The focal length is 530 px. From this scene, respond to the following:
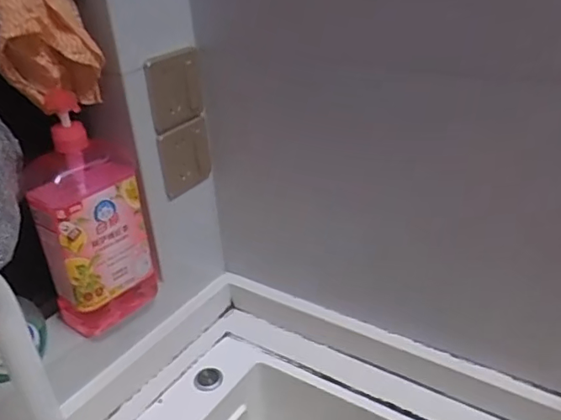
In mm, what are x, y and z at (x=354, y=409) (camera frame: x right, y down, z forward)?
(94, 253, 677)

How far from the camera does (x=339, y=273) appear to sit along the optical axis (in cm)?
94.1

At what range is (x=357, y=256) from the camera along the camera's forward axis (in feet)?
2.956

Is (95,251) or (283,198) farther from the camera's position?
(283,198)

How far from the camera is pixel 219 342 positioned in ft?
2.578

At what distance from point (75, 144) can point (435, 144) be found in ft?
1.385

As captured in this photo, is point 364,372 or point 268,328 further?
point 268,328

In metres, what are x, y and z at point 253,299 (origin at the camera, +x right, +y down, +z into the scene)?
(-0.041, 0.137, 0.818)

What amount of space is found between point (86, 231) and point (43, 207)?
0.169 ft

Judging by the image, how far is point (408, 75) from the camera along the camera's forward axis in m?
0.504

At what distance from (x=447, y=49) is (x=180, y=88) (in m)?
0.337

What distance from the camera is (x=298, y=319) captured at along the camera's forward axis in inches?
30.44

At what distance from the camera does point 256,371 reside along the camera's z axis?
2.438 feet

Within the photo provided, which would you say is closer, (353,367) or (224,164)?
(353,367)

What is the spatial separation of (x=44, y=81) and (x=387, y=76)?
0.348m

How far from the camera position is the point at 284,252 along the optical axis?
945mm

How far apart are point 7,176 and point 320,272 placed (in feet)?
1.817

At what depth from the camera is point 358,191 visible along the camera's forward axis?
2.519ft

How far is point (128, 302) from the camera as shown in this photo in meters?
0.676

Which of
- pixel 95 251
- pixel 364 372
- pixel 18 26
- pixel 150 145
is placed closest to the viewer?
pixel 18 26

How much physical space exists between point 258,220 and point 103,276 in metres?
0.348

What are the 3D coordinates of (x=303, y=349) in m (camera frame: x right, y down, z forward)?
(0.033, 0.203, 0.778)

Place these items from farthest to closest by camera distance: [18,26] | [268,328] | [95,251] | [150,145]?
[268,328]
[150,145]
[95,251]
[18,26]
